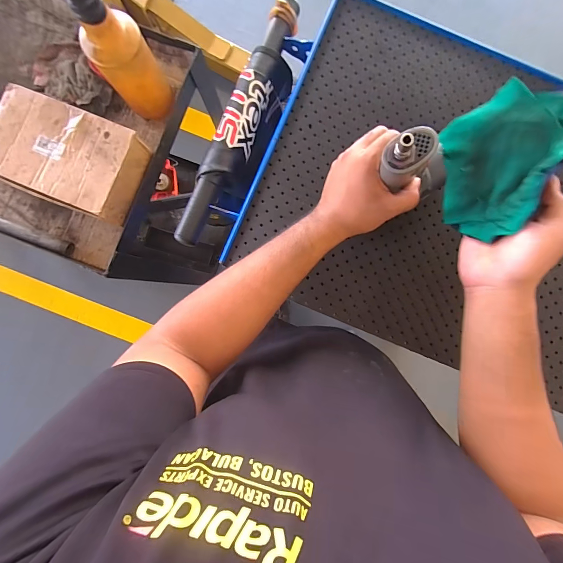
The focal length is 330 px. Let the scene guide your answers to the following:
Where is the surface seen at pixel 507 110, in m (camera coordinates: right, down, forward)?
(0.224, -0.169, 0.305)

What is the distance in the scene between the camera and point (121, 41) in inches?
18.75

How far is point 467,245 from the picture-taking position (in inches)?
13.47

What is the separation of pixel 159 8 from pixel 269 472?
1704 millimetres

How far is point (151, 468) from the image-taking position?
19.5 centimetres

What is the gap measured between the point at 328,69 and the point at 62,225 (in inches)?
22.02

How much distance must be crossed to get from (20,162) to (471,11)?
2039 millimetres

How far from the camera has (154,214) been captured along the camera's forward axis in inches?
54.64

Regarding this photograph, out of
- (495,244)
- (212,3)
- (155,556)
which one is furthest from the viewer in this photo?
(212,3)

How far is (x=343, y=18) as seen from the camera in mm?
485

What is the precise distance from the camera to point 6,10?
0.663 m

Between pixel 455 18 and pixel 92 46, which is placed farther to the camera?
pixel 455 18

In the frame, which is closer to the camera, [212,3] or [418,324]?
[418,324]

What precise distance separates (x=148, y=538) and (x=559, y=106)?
45.3 centimetres

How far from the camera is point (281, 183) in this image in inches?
18.75

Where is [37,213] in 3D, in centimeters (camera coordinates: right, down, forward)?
(-46.4, -13.1, 65.3)

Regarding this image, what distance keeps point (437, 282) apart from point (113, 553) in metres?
0.456

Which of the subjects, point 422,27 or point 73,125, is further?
point 73,125

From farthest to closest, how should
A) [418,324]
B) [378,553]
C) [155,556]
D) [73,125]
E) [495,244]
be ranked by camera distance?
[73,125] > [418,324] > [495,244] > [378,553] > [155,556]

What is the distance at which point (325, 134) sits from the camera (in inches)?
18.75

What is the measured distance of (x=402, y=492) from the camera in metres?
0.212

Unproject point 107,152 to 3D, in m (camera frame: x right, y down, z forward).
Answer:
(-0.287, -0.216, 0.559)

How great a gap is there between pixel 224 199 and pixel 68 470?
0.500 metres
